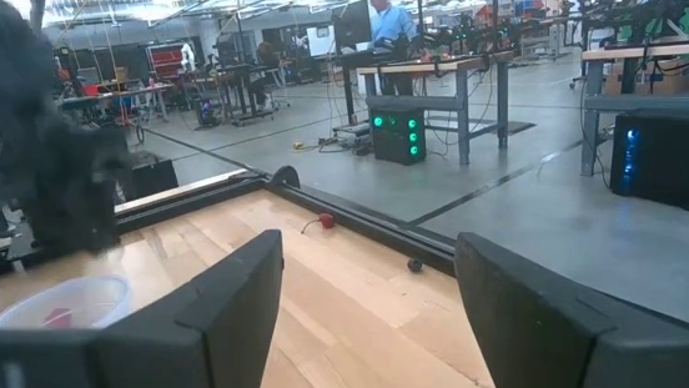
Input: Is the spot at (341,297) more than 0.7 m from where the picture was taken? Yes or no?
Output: No.
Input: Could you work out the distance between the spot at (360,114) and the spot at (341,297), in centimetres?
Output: 414.1 cm.
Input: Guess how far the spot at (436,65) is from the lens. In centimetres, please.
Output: 275.9 cm.
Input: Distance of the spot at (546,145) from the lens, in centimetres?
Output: 340.5 cm.
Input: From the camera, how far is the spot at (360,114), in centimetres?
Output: 443.9 cm.
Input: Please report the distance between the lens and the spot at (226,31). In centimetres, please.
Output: 465.8 cm.
